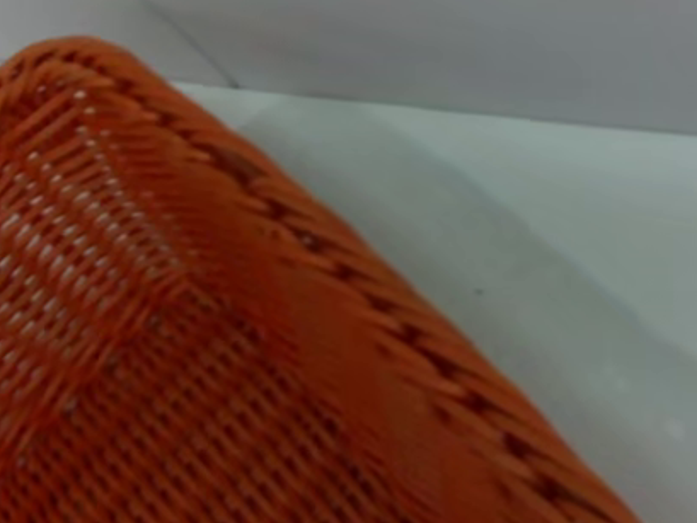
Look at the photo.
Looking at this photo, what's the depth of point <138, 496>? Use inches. 13 in.
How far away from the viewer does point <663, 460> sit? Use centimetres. 27 cm.
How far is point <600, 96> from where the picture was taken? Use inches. 12 in.
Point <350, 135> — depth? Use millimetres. 361 mm.
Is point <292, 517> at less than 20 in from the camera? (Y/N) Y.
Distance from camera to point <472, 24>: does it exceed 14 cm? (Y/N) Y.
